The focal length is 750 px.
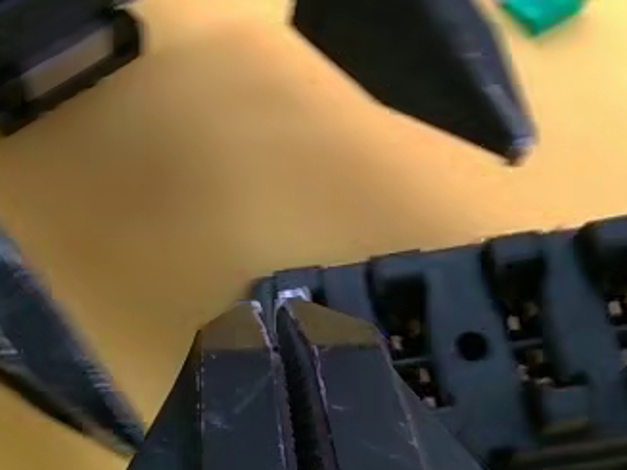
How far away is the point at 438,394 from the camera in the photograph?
121 millimetres

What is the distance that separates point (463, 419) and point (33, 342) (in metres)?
0.07

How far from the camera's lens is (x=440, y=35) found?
125 millimetres

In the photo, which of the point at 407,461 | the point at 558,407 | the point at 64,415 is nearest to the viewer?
the point at 407,461

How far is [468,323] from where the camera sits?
12.6cm

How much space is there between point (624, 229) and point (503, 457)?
4.2 centimetres

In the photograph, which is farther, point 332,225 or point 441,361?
point 332,225

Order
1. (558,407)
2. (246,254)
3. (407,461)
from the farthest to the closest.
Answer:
1. (246,254)
2. (558,407)
3. (407,461)

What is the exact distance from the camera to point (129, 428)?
0.09m

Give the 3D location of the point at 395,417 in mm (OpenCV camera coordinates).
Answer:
(7, 17, 70)

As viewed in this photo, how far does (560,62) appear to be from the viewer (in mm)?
187

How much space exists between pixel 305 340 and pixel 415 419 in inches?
0.68

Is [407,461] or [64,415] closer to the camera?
[407,461]

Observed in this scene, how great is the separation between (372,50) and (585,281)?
0.05 m

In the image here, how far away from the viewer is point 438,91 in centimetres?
13.1

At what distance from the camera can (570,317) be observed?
0.13m

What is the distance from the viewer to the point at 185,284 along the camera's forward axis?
0.451ft

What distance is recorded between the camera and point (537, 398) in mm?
117

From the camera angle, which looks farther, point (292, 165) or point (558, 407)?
point (292, 165)

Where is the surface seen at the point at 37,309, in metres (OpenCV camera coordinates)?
(-0.034, 0.009, 0.089)

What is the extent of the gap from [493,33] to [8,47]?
0.08 metres

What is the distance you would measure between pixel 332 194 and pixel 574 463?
65mm

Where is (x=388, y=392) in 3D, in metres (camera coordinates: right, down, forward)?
(0.007, 0.015, 0.073)
